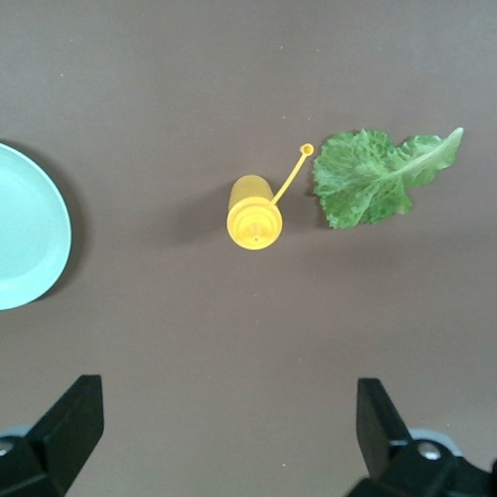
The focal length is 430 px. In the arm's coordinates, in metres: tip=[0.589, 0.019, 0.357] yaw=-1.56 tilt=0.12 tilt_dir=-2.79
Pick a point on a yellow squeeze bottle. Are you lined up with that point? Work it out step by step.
Yellow squeeze bottle: pixel (253, 216)
Going straight down, the gripper lands at: (236, 243)
Error right in the image ≈ 0.015 m
Error up in the image ≈ 0.024 m
Image right, in the arm's axes = (cos(yaw), sin(yaw)) = (cos(-1.56), sin(-1.56)) = (0.011, -1.000)
Image up, in the arm's axes = (-sin(yaw), cos(yaw)) = (1.000, 0.011)
Move = error right × image right + error up × image up = 0.015 × (0.011, -1.000) + 0.024 × (1.000, 0.011) = (0.024, -0.015) m
Goal = tip + move = (0.589, 0.019) + (0.024, -0.015) = (0.613, 0.004) m
Length of the move = √(0.024² + (-0.015)²) = 0.028 m
Lined up (within 0.02 m)? 0.028 ≥ 0.02, so no
